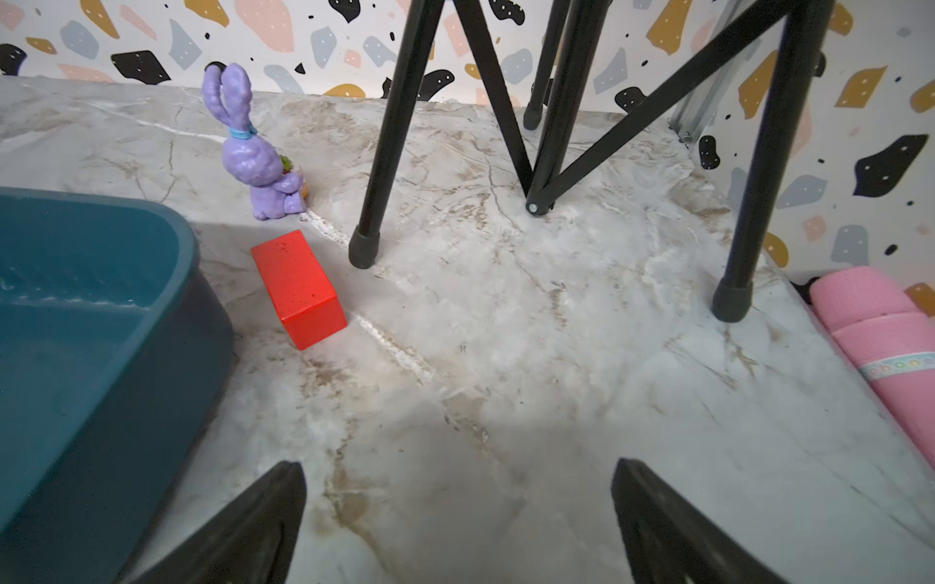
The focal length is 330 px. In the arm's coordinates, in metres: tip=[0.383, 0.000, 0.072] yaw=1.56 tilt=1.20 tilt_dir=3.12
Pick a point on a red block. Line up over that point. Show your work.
Red block: pixel (303, 295)
Spot straight below the gripper: (456, 516)
Gap right in the picture: about -0.081 m
Gap up in the picture: about 0.083 m
Picture right, in the arm's axes = (cos(yaw), sin(yaw)) = (cos(1.56), sin(1.56)) = (0.011, 1.000)
Picture up, in the arm's axes = (-sin(yaw), cos(yaw)) = (-1.000, 0.011)
Move = gap right * picture right + gap up * picture up = -0.081 * (0.011, 1.000) + 0.083 * (-1.000, 0.011) = (-0.084, -0.080) m
New position = tip + move = (0.383, 0.000) + (-0.084, -0.080) = (0.299, -0.080) m
Distance to move = sqrt((-0.084)^2 + (-0.080)^2) = 0.116 m
Lined up before the move (within 0.02 m)? 0.116 >= 0.02, so no
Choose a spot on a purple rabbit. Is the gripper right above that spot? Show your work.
Purple rabbit: pixel (251, 159)
Spot straight below the gripper: (456, 516)
Gap right in the picture: about -0.135 m
Gap up in the picture: about 0.169 m
Picture right, in the arm's axes = (cos(yaw), sin(yaw)) = (cos(1.56), sin(1.56)) = (0.011, 1.000)
Picture up, in the arm's axes = (-sin(yaw), cos(yaw)) = (-1.000, 0.011)
Move = gap right * picture right + gap up * picture up = -0.135 * (0.011, 1.000) + 0.169 * (-1.000, 0.011) = (-0.170, -0.133) m
New position = tip + move = (0.383, 0.000) + (-0.170, -0.133) = (0.213, -0.133) m
Distance to move = sqrt((-0.170)^2 + (-0.133)^2) = 0.216 m
Lined up (within 0.02 m)? 0.216 >= 0.02, so no
